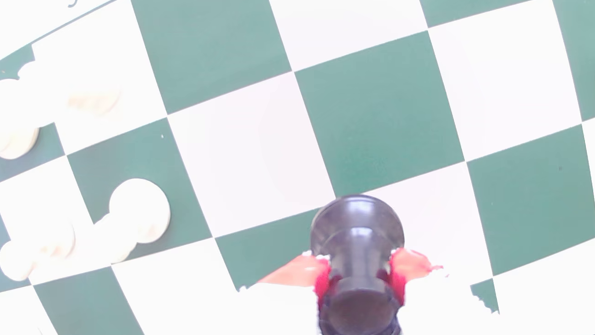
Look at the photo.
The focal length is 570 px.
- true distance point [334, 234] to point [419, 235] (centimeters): 4.9
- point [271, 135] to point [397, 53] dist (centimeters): 4.0
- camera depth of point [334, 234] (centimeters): 11.8
